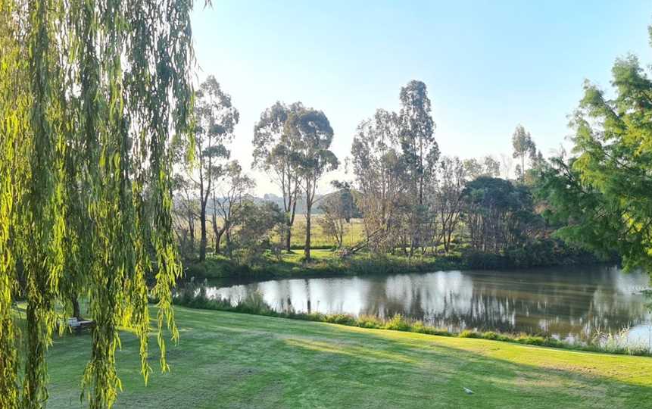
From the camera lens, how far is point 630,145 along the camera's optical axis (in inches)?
352

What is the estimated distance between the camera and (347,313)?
16374mm

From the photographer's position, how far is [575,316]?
17820 millimetres

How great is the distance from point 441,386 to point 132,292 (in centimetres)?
451

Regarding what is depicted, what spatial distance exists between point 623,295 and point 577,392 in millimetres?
20049

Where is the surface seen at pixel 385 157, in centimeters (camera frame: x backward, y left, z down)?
(-4075, -526, -421)

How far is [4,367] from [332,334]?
729cm

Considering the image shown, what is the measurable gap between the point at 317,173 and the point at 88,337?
1153 inches

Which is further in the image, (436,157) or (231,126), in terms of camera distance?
(436,157)

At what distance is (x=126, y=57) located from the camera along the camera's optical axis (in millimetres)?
3689

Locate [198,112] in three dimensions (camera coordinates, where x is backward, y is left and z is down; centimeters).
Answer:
(-3048, 852, -612)

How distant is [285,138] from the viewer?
36.2m

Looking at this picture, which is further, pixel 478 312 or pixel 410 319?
pixel 478 312

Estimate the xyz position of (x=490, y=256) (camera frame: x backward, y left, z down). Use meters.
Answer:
(-37.52, -13.47, 4.25)

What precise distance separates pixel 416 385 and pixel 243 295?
15.6 metres

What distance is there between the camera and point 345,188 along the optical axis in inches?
1519

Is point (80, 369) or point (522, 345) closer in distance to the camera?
point (80, 369)

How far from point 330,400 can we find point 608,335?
478 inches

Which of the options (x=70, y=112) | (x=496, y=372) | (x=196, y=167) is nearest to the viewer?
(x=70, y=112)

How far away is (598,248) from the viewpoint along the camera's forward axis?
8988 mm

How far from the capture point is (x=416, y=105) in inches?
1732

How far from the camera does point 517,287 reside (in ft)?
85.1

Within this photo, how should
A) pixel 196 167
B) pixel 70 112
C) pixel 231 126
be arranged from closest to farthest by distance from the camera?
1. pixel 70 112
2. pixel 196 167
3. pixel 231 126
